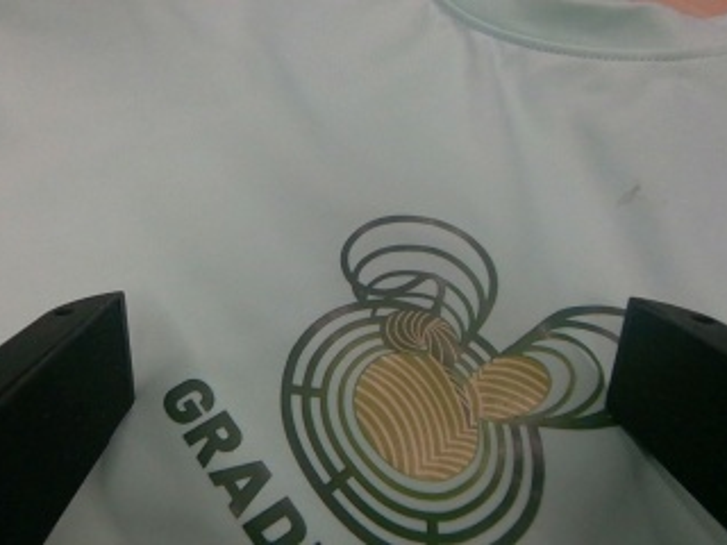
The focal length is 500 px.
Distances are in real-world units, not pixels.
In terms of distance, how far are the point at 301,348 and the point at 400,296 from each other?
0.024m

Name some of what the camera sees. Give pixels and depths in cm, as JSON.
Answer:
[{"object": "round printed logo", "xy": [430, 398], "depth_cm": 9.6}]

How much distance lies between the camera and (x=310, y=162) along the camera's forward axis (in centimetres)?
12.0

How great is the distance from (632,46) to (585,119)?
36 millimetres

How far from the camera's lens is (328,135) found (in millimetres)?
125

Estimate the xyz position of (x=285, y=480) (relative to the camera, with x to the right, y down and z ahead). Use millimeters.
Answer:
(-14, 37, 86)

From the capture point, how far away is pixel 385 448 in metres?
0.091

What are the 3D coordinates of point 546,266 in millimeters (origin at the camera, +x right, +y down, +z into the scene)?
(40, -1, 112)

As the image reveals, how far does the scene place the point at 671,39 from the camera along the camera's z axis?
152 millimetres

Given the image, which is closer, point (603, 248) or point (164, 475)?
point (164, 475)

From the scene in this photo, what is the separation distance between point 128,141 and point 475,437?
105 millimetres

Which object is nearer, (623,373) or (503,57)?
(623,373)

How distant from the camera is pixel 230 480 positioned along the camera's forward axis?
0.281 feet

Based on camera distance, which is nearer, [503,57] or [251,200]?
[251,200]

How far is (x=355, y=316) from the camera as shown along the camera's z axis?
10.2cm

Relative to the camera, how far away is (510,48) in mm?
146

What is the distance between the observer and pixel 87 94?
12.6cm

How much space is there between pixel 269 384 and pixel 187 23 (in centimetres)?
11.2
